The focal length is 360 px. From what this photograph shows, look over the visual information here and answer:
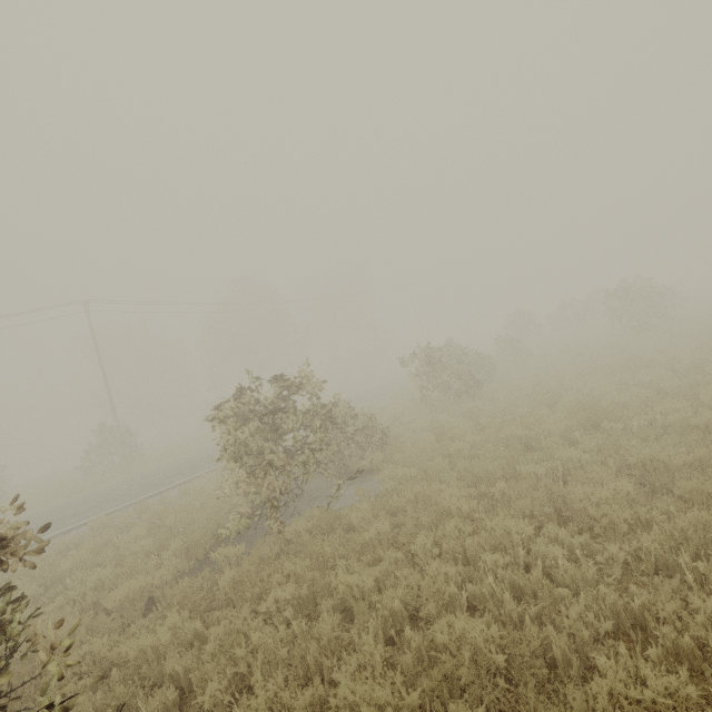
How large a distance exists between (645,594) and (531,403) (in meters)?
8.45

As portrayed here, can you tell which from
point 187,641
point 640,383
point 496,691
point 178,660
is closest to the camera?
point 496,691

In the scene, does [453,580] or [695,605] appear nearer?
[695,605]

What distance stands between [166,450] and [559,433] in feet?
95.0

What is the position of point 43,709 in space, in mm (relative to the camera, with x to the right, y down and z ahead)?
(-2513, 2845, 2867)

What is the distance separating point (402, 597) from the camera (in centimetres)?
467

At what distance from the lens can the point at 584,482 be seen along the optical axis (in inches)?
251

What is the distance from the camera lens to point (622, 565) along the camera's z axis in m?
4.55

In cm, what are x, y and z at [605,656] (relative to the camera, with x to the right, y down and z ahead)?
(223, 269, 319)

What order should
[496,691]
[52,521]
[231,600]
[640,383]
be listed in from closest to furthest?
[496,691] < [231,600] < [640,383] < [52,521]

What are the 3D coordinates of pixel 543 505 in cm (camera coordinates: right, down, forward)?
(319, 255, 606)

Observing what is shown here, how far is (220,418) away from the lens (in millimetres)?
8930

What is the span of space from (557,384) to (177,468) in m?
17.7

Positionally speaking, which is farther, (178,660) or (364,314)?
(364,314)

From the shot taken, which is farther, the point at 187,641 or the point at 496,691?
the point at 187,641
